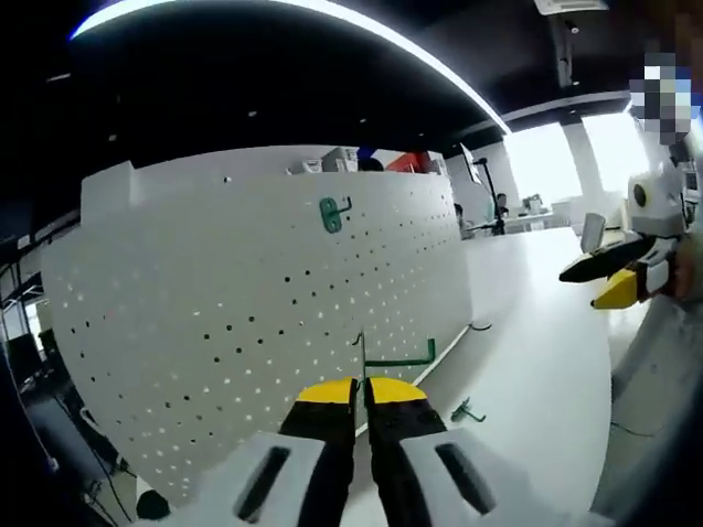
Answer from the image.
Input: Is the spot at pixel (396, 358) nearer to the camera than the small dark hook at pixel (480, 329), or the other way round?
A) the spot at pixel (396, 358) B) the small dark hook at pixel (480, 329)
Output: A) the spot at pixel (396, 358)
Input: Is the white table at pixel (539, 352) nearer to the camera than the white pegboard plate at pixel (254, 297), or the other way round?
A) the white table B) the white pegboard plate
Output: B) the white pegboard plate
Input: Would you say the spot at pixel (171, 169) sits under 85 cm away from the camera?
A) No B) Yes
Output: A) No
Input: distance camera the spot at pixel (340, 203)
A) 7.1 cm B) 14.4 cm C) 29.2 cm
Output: C) 29.2 cm
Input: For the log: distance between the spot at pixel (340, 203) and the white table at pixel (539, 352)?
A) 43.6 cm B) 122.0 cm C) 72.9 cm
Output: A) 43.6 cm
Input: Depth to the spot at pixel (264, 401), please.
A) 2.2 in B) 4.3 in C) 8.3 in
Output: C) 8.3 in
